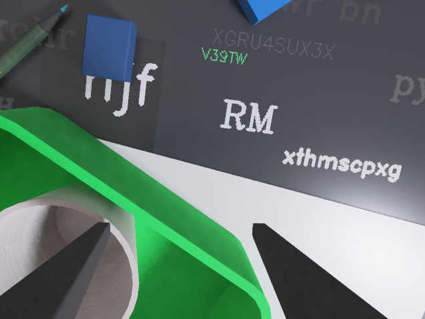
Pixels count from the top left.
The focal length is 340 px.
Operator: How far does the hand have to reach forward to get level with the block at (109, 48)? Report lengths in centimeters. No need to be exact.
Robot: 7 centimeters
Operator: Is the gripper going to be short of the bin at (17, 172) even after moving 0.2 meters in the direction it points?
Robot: no
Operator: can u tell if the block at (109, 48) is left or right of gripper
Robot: left
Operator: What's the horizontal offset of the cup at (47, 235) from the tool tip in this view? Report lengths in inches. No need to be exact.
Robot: 4 inches to the left
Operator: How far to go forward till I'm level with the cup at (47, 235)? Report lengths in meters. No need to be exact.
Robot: 0.07 meters
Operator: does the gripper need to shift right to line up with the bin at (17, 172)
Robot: no
